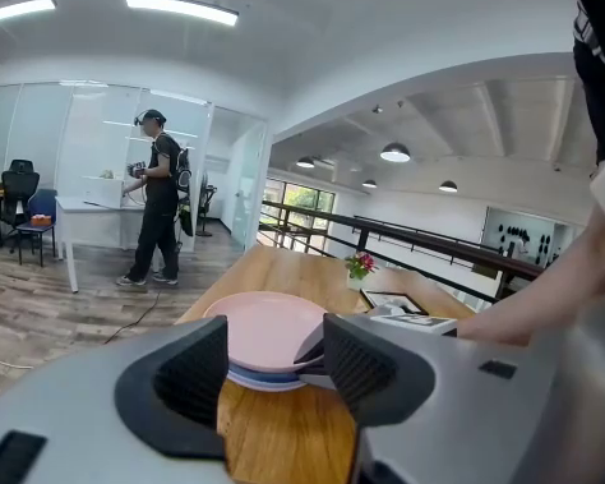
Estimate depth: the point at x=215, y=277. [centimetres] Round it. 216
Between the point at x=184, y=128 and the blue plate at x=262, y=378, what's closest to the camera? blue plate at x=262, y=378
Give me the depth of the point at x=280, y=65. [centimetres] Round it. 251
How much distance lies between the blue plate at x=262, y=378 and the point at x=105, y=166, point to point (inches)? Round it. 124
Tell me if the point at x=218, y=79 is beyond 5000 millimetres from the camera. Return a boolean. false
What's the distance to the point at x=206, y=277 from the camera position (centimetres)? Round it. 209
